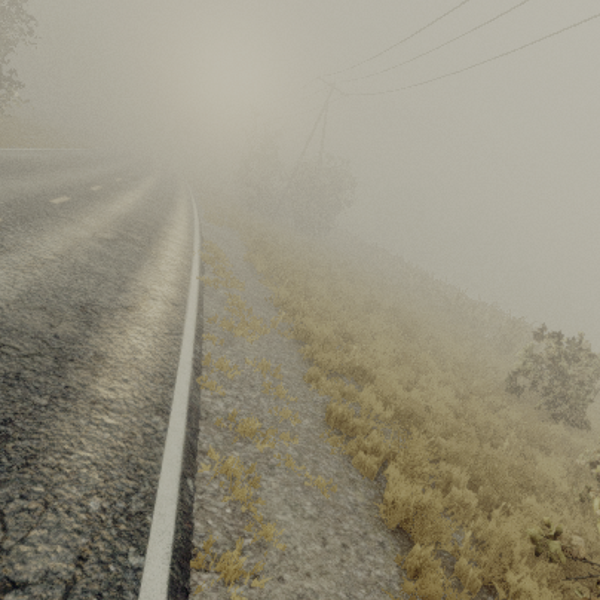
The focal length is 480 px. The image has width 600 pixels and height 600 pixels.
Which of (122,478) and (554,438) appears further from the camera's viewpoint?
(554,438)

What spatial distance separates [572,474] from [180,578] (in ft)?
23.8

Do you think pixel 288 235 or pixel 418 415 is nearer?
pixel 418 415

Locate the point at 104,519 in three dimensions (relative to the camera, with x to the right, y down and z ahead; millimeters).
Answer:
(-1352, 1558, 3494)

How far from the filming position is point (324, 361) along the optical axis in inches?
327

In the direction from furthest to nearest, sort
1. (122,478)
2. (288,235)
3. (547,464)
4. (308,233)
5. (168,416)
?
(308,233)
(288,235)
(547,464)
(168,416)
(122,478)

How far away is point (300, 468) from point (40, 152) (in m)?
22.8

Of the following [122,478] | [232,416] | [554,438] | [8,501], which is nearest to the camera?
[8,501]

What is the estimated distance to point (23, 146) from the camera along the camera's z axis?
23.9 m

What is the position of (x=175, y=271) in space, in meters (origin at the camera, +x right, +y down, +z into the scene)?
(-2.72, -0.62, 11.26)

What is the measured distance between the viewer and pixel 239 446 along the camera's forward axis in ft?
17.5

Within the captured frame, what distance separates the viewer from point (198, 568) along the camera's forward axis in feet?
11.4

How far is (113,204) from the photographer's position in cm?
1638

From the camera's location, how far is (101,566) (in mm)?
3111

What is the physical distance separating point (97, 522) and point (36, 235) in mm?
7444

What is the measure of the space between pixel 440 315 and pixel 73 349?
58.2 ft

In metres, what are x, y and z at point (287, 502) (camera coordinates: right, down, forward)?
(-0.10, 2.01, 4.66)

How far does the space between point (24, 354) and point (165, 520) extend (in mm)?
2587

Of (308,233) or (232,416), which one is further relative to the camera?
(308,233)
